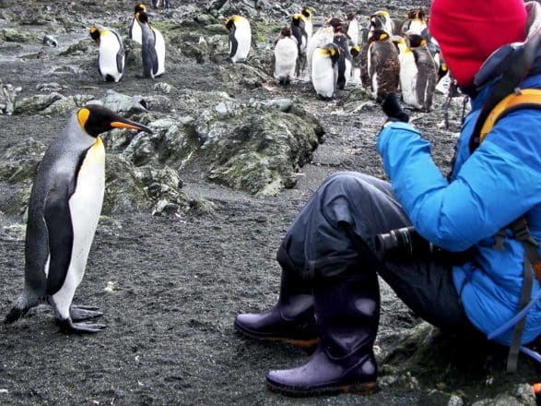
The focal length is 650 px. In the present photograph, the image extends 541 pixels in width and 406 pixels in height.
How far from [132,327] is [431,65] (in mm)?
8832

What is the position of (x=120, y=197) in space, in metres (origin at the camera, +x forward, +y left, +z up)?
(5.24, 1.20, 0.05)

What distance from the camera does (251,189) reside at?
19.5 feet

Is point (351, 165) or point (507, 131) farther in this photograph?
point (351, 165)

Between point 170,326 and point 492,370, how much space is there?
1.56 metres

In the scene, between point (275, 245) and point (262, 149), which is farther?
point (262, 149)

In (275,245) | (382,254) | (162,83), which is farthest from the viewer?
(162,83)

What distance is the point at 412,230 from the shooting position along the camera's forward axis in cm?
215

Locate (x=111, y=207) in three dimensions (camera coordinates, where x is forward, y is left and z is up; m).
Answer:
(5.17, 1.25, -0.03)

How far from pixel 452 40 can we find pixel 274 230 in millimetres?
2979

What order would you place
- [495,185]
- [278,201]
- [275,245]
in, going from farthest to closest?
[278,201]
[275,245]
[495,185]

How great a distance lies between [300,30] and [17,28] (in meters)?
8.86

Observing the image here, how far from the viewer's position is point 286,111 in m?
7.82

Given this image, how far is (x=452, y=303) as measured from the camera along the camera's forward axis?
83.8 inches

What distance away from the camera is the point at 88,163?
134 inches

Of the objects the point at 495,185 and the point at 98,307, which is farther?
the point at 98,307

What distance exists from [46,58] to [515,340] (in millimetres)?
13952

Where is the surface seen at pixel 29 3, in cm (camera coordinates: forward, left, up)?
(2520, 929, 768)

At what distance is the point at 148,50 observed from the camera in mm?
12746

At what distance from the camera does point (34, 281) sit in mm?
3164

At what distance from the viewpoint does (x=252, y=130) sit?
659 cm

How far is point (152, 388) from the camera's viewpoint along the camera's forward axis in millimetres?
2618

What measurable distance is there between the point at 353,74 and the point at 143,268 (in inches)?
470
